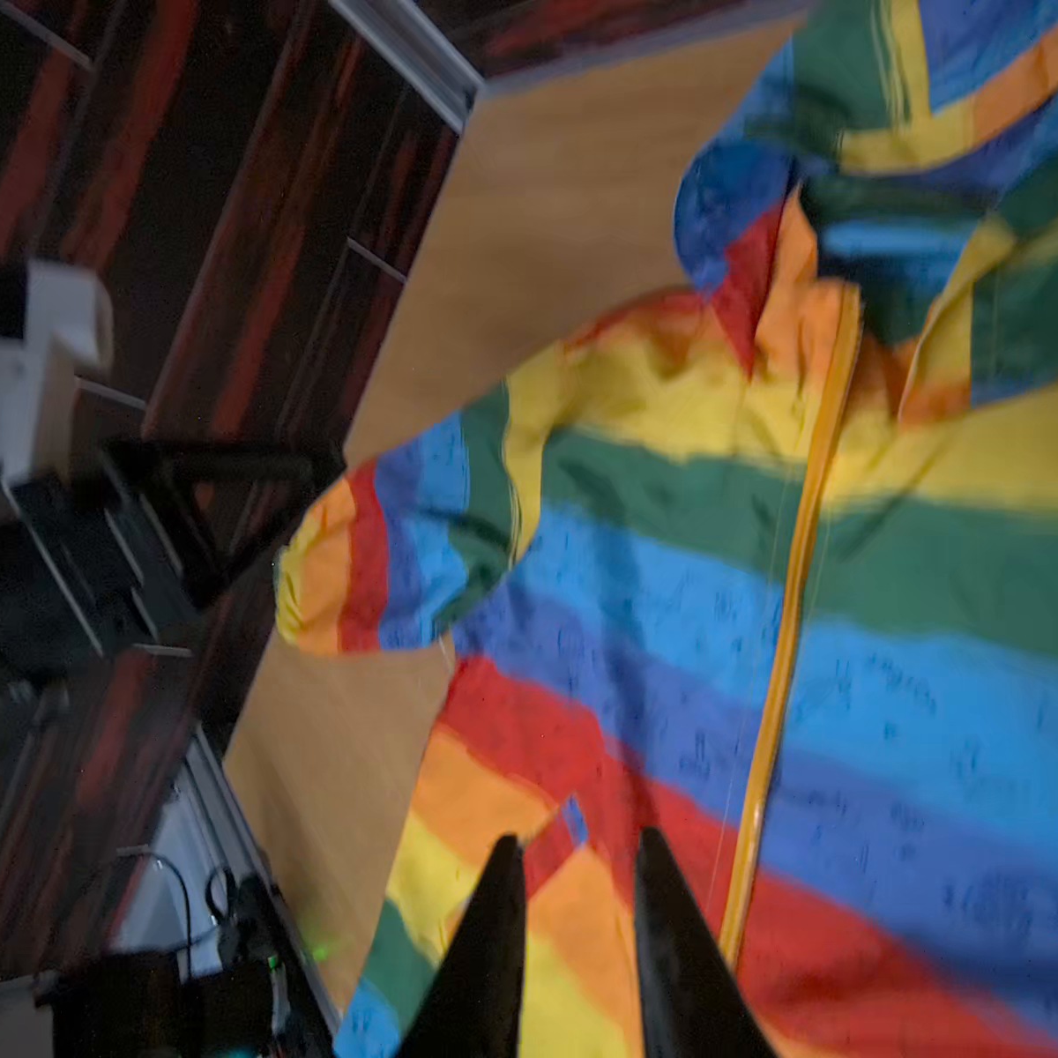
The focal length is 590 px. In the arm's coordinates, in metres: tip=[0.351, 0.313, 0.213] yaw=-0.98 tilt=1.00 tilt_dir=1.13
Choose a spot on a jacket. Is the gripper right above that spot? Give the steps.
Jacket: pixel (992, 641)
Spot straight below the gripper: (862, 802)
Gap right in the picture ~ 0.054 m
Gap up in the picture ~ 0.054 m
Picture right, in the arm's axes = (cos(yaw), sin(yaw)) = (cos(-0.98), sin(-0.98)) = (0.557, -0.830)
Picture up, in the arm's axes = (-sin(yaw), cos(yaw)) = (0.830, 0.557)
Move = gap right * picture right + gap up * picture up = 0.054 * (0.557, -0.830) + 0.054 * (0.830, 0.557) = (0.075, -0.015) m
New position = tip + move = (0.351, 0.313) + (0.075, -0.015) = (0.426, 0.298) m
Distance to move = sqrt(0.075**2 + (-0.015)**2) = 0.076 m
Lined up (within 0.02 m)? 0.076 >= 0.02, so no
